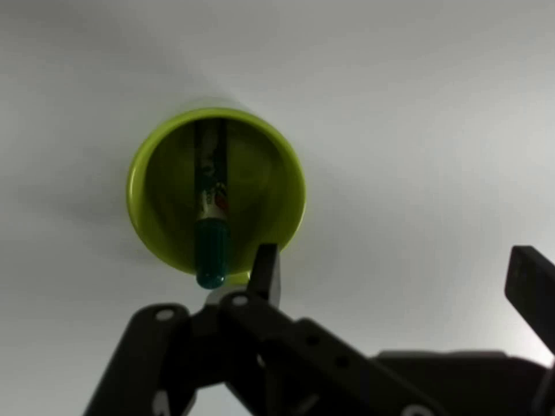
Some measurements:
Q: Of the two, the marker near [211, 248] and the point at [207, 54], which one is farther back?
A: the point at [207, 54]
Q: Of the two, the point at [191, 222] and the point at [492, 307], which one is farther back?
A: the point at [492, 307]
Q: Of the two, the point at [410, 182] and the point at [2, 160], which one is farther back?
A: the point at [410, 182]
